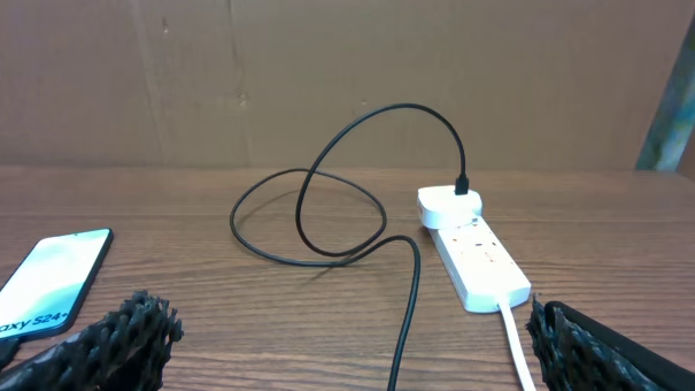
Question: What's the depth of the white adapter in this frame?
[A] 3938 millimetres
[B] 415 millimetres
[C] 878 millimetres
[D] 1860 millimetres
Answer: B

Question: What is the lateral distance, with direction, from the gripper tips to the white adapter?
[A] 101 millimetres to the left
[B] 101 millimetres to the right
Answer: B

Question: Exercise: find the lateral displacement from the fingertips to the socket.
[A] 119 millimetres to the right
[B] 119 millimetres to the left
Answer: A

Question: Work out how far the socket is from the camera's viewpoint.
[A] 1046 millimetres
[B] 1736 millimetres
[C] 379 millimetres
[D] 630 millimetres
Answer: C

